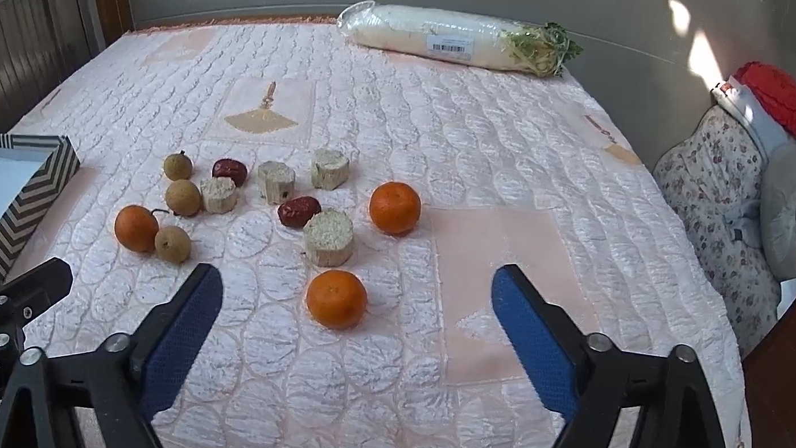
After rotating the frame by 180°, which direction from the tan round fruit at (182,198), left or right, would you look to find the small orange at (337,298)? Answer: left
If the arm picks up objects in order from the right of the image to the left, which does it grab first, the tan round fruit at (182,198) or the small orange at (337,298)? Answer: the small orange
